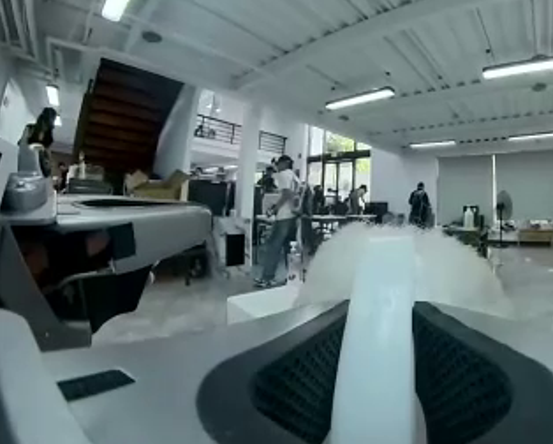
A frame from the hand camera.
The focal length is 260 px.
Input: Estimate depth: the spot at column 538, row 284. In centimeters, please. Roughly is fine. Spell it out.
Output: Two hundred twenty-six centimetres.
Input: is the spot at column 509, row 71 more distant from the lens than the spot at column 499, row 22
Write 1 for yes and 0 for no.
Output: 1
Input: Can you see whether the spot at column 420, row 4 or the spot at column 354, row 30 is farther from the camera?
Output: The spot at column 354, row 30.
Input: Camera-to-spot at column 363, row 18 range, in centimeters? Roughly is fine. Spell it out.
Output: Two hundred six centimetres.
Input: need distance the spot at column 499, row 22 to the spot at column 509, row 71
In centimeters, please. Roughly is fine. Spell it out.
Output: Fifty-seven centimetres.
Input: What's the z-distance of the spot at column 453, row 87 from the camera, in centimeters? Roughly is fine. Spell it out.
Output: Two hundred ninety-three centimetres.
